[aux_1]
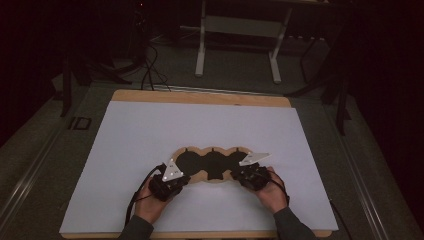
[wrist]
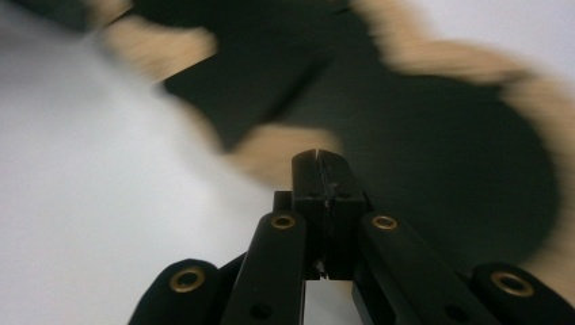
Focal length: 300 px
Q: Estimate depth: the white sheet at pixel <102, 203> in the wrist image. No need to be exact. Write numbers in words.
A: One hundred forty-five millimetres.
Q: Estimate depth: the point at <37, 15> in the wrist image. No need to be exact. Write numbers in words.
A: Two hundred two millimetres.
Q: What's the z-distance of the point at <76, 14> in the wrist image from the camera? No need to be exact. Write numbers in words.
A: Two hundred millimetres.
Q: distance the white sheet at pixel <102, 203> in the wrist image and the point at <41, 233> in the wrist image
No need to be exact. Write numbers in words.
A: Thirty millimetres.
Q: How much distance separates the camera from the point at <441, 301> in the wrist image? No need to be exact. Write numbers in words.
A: Forty-eight millimetres.
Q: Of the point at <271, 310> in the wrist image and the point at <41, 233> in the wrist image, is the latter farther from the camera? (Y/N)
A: Y.
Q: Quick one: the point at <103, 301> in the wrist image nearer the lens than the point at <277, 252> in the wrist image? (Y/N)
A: N.
